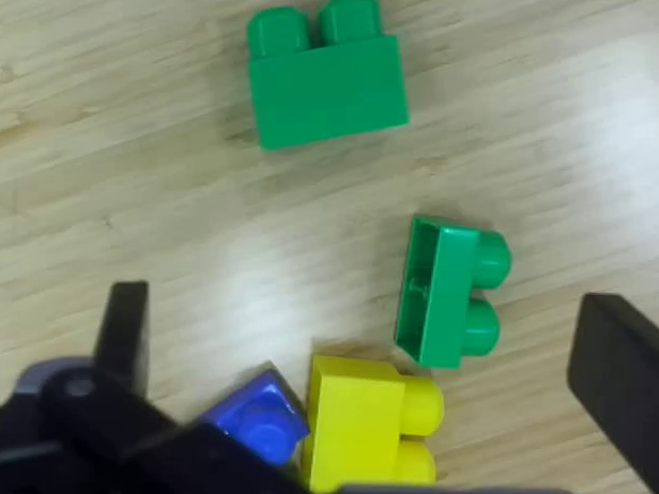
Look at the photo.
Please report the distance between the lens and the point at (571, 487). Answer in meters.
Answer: 0.413m or so.
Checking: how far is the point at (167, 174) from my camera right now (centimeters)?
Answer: Looks like 35.6cm.
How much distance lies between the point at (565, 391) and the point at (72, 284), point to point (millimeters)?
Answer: It's about 244mm.
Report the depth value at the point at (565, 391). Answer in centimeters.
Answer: It's 40.4cm away.
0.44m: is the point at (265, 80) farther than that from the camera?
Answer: no
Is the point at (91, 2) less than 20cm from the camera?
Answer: no
